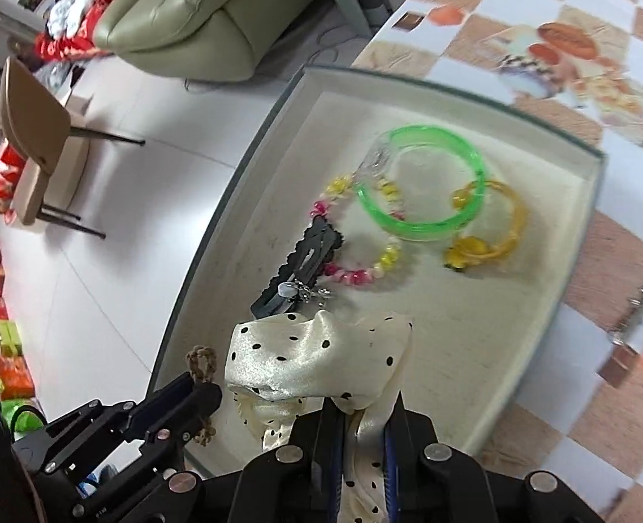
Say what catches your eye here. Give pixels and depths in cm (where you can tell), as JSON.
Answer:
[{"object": "cream dotted scrunchie", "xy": [311, 355], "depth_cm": 9.5}, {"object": "green bangle", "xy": [425, 184]}]

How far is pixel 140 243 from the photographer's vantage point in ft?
4.032

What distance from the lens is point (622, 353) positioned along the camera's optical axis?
0.139 m

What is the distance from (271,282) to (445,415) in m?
0.139

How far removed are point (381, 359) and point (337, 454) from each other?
0.097 feet

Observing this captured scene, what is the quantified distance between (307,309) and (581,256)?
6.85 inches

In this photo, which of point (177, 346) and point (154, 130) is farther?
point (154, 130)

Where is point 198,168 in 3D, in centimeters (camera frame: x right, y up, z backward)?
(-43.8, 33.3, -115.1)

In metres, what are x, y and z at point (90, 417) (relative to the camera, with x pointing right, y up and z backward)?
(-0.141, -0.086, -0.159)

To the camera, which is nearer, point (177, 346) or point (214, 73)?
point (177, 346)

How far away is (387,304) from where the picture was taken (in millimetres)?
201

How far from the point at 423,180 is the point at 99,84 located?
9.091 ft

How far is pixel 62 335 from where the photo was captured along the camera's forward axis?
145.3cm

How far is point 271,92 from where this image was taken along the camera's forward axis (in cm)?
107.4

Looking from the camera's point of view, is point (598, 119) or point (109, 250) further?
point (109, 250)

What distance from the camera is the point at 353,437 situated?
0.308 feet

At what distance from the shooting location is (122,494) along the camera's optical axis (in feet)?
0.364

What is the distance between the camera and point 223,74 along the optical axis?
0.936 meters
